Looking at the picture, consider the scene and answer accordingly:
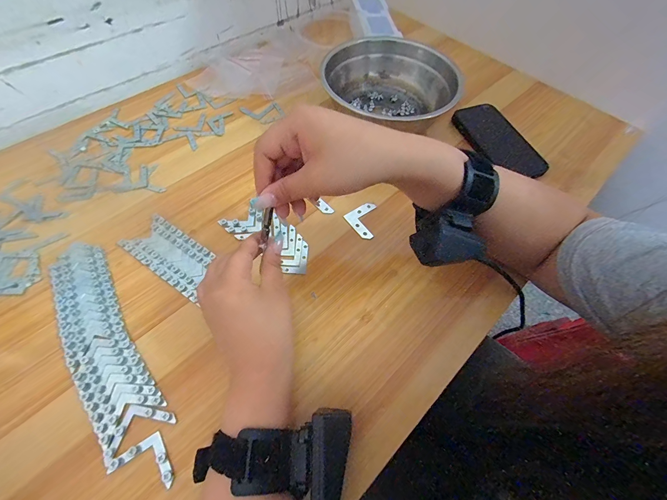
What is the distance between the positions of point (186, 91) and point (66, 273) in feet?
1.07

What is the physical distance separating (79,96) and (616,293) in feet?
2.24

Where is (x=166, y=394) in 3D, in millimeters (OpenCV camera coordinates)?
(-149, 129, 263)

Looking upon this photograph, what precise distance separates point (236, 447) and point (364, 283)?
0.19 m

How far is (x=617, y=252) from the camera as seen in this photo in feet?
0.75

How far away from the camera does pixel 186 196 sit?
0.38 m

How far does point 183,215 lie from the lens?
0.36 metres

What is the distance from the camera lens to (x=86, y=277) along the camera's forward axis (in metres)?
0.32

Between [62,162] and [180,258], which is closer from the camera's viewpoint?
[180,258]

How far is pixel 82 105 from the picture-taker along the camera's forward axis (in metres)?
0.46

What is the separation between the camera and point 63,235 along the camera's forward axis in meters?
0.34

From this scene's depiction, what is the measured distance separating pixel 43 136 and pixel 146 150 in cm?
17.6

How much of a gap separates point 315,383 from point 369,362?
0.05m

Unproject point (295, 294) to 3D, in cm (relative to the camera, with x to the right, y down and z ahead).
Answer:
(-4.0, 4.7, 31.4)

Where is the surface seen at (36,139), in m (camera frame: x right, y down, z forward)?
(-0.437, -0.162, 0.435)

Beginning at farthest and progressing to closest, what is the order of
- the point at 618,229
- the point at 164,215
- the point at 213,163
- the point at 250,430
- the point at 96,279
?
the point at 213,163, the point at 164,215, the point at 96,279, the point at 618,229, the point at 250,430

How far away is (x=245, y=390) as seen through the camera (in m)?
0.22

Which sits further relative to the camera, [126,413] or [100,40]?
[100,40]

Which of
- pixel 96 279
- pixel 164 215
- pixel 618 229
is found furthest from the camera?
pixel 164 215

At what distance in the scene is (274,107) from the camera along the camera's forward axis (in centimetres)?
46.9

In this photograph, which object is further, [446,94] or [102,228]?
[446,94]

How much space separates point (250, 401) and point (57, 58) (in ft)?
1.70

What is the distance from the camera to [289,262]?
0.33 meters
